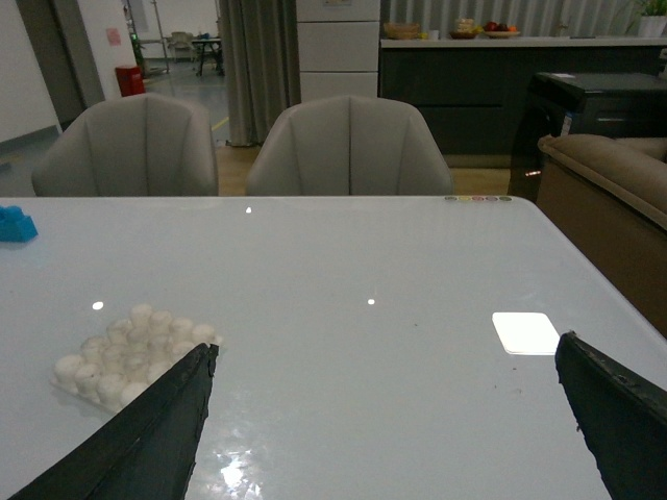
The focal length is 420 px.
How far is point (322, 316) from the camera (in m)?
0.542
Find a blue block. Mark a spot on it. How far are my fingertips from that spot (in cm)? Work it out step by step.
Where the fingertips would meet: pixel (366, 348), depth ~ 10.0 cm
Blue block: pixel (17, 226), depth ~ 70.9 cm
Forward = object depth - fingertip depth = 70.9 - 10.0 = 60.9 cm
Right of the fingertips ~ -55.4 cm
Down from the fingertips ~ -7.2 cm
Straight-line distance = sqrt(forward**2 + right**2 + down**2) = sqrt(60.9**2 + (-55.4)**2 + (-7.2)**2) = 82.6 cm
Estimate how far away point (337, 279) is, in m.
0.618
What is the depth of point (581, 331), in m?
0.510
